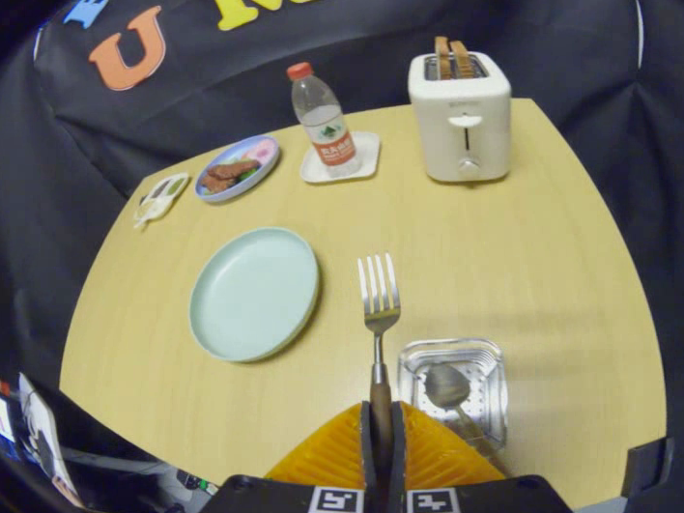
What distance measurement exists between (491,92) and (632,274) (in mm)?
308

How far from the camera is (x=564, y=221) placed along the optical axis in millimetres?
332

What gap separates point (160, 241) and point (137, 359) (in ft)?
0.99

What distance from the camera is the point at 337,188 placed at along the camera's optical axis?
49.6 centimetres

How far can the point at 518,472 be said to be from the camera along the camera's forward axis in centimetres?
17.7

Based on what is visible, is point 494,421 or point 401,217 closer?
point 494,421

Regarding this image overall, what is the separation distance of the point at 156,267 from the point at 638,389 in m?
0.78

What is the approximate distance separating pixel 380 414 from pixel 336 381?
204 millimetres

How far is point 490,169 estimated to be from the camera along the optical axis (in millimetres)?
378

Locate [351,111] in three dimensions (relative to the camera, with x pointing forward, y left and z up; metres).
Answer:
(0.742, -0.010, 0.440)

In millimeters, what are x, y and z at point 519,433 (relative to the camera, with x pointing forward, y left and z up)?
(205, -155, -187)

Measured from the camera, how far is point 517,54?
500 millimetres

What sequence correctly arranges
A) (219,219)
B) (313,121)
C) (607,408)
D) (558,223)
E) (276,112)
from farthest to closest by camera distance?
1. (276,112)
2. (219,219)
3. (313,121)
4. (558,223)
5. (607,408)

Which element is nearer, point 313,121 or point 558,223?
point 558,223

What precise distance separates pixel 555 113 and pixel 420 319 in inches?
29.90

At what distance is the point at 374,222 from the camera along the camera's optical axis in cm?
42.9

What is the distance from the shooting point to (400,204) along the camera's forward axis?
0.43 m

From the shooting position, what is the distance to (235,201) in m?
0.58

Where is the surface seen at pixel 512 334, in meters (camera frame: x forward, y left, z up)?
(0.273, -0.171, -0.091)

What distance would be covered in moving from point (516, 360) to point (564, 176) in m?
0.34

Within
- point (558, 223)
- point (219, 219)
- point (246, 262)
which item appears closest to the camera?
point (558, 223)

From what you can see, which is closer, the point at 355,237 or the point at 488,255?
the point at 488,255

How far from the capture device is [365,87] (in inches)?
26.66
